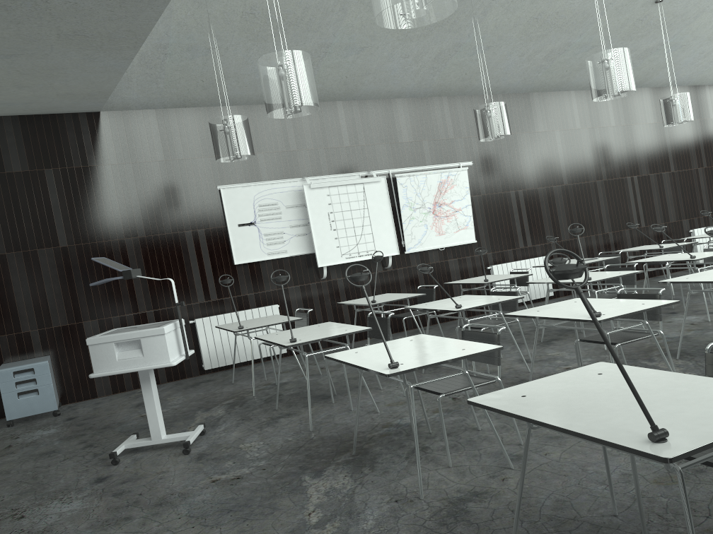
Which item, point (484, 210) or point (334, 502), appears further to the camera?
point (484, 210)

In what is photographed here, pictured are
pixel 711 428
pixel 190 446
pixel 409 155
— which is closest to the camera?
pixel 711 428

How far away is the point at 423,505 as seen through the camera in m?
3.08

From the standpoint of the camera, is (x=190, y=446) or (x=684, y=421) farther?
(x=190, y=446)

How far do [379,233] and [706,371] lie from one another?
603 cm

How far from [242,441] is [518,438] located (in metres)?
2.02

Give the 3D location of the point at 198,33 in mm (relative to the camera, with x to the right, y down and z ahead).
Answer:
(-1624, -2402, 6436)

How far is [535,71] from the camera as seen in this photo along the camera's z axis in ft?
30.3

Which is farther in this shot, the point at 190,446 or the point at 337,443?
the point at 190,446

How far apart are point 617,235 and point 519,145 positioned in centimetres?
239

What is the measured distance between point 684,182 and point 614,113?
1931 millimetres

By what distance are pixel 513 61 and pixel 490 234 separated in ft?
8.10

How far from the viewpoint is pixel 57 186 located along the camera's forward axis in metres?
7.03

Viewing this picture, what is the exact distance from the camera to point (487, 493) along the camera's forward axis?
3105 millimetres

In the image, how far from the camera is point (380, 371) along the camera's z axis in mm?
3155

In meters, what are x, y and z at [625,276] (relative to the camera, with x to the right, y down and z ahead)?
(2.76, 0.10, 6.44)

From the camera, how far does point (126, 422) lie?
5.73 metres

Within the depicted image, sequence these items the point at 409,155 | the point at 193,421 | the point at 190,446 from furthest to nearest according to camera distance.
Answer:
the point at 409,155 → the point at 193,421 → the point at 190,446

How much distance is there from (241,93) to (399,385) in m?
4.22

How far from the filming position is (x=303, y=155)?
826 cm

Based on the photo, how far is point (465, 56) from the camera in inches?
327

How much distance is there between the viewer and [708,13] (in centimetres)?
890

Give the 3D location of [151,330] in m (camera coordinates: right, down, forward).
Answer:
(-1.44, 0.44, 4.38)
